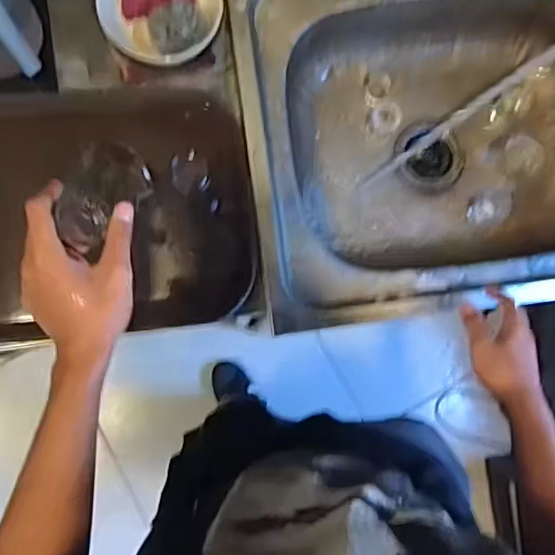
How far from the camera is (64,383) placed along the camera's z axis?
1.556 feet

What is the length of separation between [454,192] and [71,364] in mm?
662

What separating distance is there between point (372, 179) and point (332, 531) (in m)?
0.673

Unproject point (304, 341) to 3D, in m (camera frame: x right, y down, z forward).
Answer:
(0.070, 0.169, 1.523)

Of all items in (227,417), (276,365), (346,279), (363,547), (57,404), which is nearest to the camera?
(363,547)

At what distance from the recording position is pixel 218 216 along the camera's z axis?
2.537 ft

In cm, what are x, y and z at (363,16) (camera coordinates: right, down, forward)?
(12.6, -38.1, 87.9)

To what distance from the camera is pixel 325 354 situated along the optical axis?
5.003 feet

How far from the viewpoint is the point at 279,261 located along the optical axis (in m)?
0.755

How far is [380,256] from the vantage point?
0.911m

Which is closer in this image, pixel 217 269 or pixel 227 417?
pixel 227 417

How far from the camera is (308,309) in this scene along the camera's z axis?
0.755 meters

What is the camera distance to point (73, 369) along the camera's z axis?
0.477m

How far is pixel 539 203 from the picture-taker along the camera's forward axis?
95.2cm

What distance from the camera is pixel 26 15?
2.343ft

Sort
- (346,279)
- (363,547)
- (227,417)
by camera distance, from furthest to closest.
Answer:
(346,279), (227,417), (363,547)

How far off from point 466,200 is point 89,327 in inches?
25.27

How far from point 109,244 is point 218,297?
0.282 meters

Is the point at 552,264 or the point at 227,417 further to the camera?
the point at 552,264

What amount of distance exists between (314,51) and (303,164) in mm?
168

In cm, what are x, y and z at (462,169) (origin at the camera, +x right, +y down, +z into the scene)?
(29.0, -16.9, 93.1)

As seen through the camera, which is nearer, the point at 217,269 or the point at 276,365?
the point at 217,269

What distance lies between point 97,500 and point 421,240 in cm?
101.8
